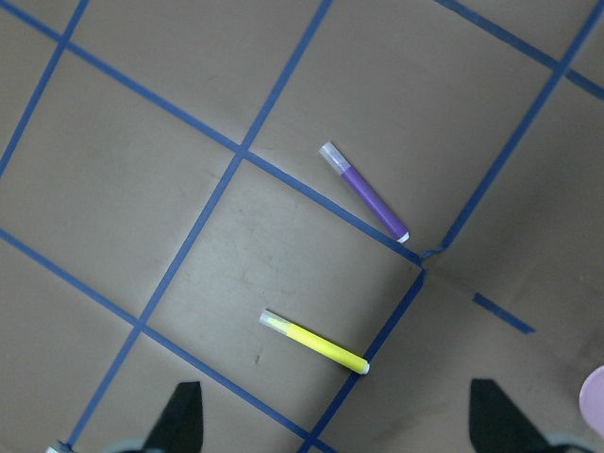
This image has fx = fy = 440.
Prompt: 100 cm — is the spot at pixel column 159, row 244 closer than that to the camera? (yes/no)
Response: Yes

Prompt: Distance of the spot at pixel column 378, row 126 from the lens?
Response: 46.3 cm

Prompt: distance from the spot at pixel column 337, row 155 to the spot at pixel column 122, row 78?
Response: 25.7 cm

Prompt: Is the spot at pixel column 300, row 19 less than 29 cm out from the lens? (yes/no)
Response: No

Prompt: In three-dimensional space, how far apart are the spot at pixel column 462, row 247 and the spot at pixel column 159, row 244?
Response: 33.6 cm

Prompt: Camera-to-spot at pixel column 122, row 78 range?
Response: 49.0 cm

